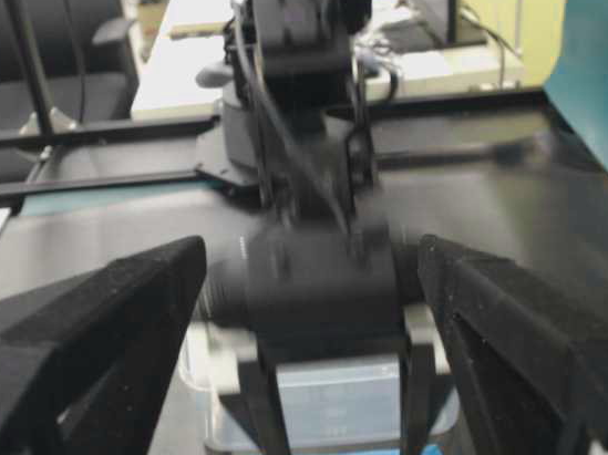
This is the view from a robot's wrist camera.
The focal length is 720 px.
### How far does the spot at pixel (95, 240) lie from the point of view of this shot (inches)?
roughly 27.8 inches

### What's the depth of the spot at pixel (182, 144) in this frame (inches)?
roughly 35.0 inches

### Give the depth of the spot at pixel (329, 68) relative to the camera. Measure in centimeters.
roughly 32.0 centimeters

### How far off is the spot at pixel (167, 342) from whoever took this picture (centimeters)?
roughly 13.4 centimeters

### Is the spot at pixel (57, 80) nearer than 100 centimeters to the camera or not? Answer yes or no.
no

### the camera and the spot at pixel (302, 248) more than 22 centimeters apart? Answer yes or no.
yes

